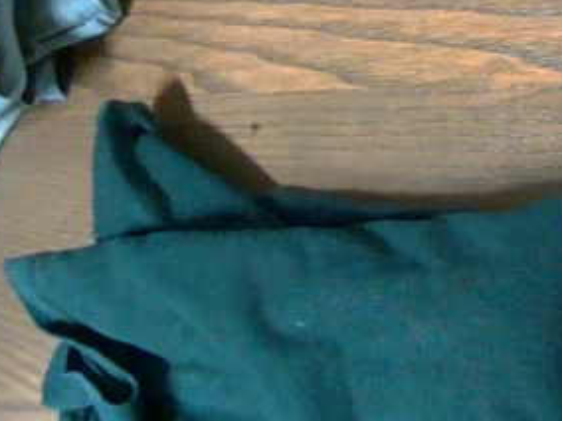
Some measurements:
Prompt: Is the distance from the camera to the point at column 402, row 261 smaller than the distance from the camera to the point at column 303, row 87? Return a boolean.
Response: true

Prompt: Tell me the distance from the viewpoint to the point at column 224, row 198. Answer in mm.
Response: around 297 millimeters

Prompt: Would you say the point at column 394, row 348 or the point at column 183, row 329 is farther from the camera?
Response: the point at column 183, row 329

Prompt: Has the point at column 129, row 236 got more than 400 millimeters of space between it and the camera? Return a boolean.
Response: false

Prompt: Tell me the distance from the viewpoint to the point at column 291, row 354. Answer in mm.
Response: around 236 millimeters

